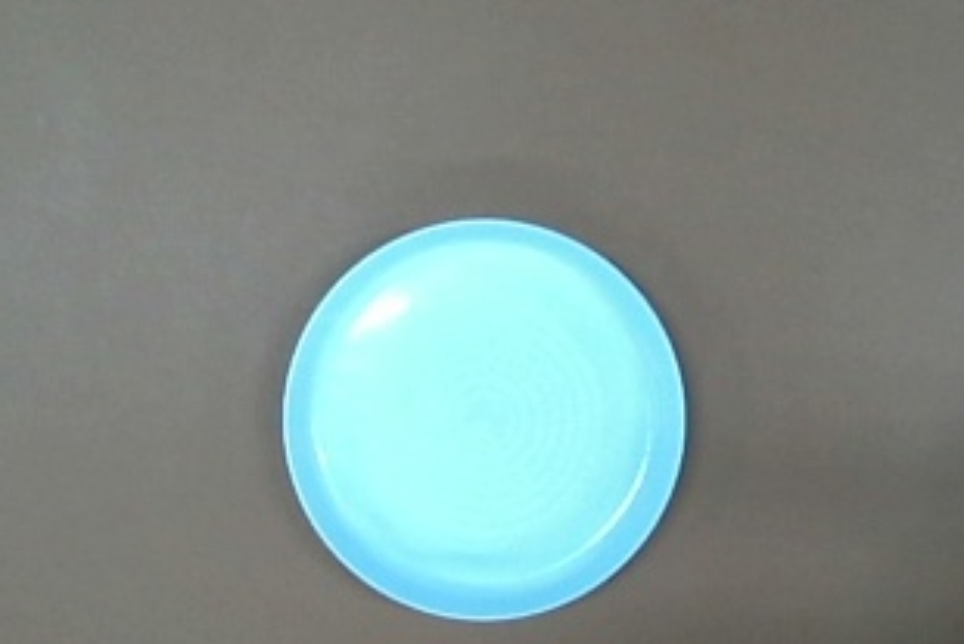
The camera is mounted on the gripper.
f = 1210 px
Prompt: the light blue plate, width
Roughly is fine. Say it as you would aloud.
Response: one hundred eighty-four millimetres

